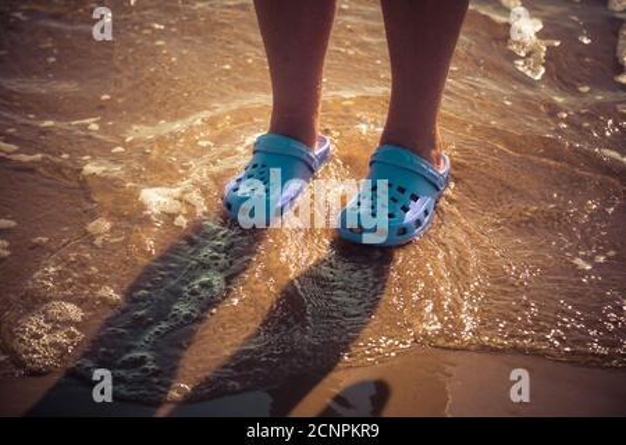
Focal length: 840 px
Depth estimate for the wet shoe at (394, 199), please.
139 centimetres

